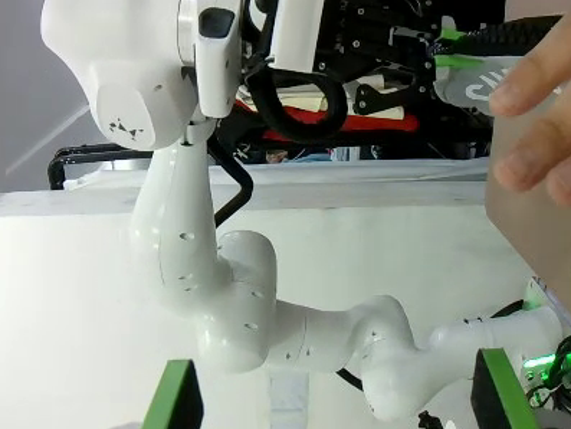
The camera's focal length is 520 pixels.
Distance from point (427,278) to point (58,248)?
(A) 139 cm
(B) 212 cm
(A) 139 cm
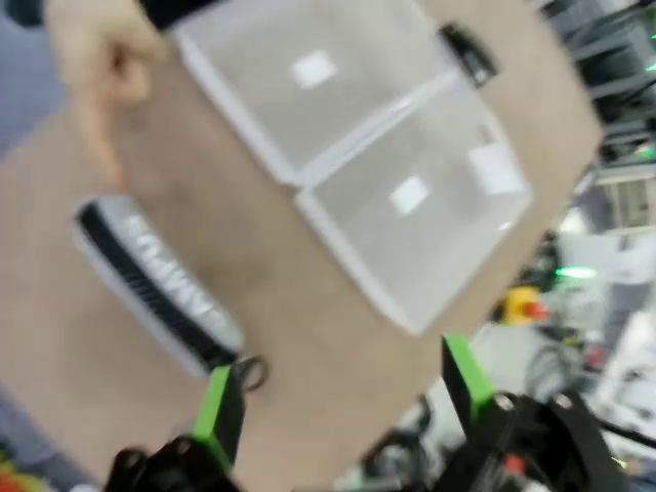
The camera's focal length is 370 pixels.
Distance from point (620,208) to point (385,39)?
(A) 82 cm
(B) 464 cm
(C) 146 cm
(D) 261 cm
(D) 261 cm
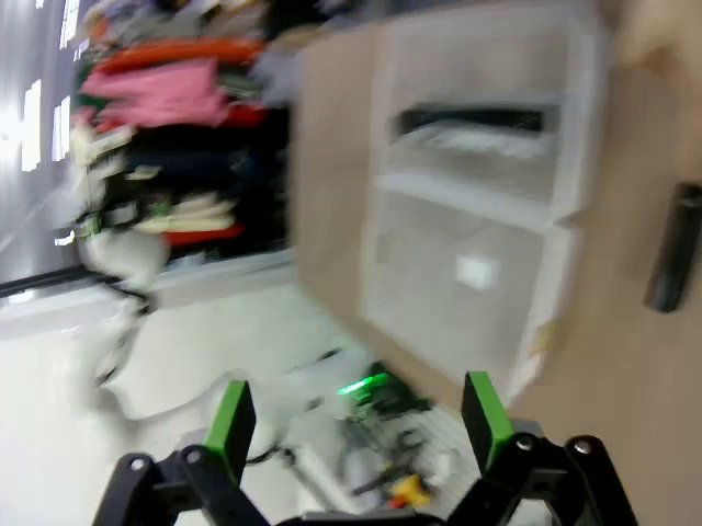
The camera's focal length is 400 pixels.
Distance from point (456,215) to point (584,114)?
(A) 34 cm
(B) 16 cm
(C) 23 cm
(D) 51 cm
(C) 23 cm
